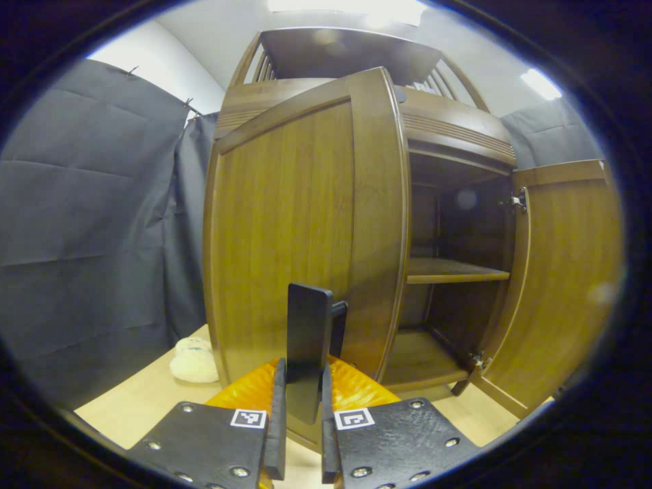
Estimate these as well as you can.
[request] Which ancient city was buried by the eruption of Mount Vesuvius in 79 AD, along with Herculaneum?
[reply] Pompeii
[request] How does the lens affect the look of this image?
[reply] The wide-angle lens bends straight lines and leaves dark, rounded edges around the view.
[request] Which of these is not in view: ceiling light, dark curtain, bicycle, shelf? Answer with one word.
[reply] Bicycle
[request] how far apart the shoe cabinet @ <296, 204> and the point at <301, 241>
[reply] about 2.6cm
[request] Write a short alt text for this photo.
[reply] Robot gripper in front of a wooden cabinet
